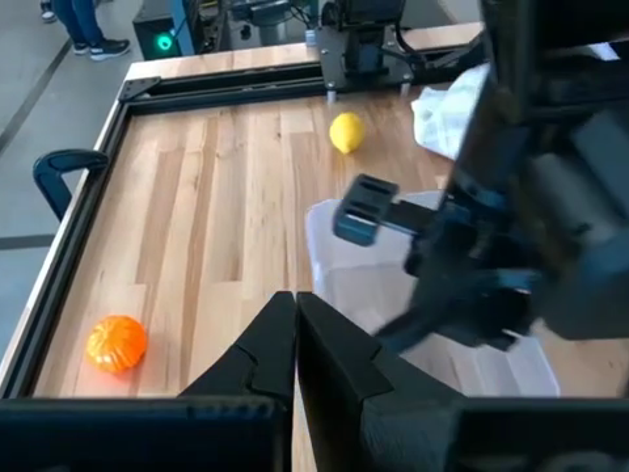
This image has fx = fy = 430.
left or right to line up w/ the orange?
Left.
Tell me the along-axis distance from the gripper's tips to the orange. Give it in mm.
212 millimetres.
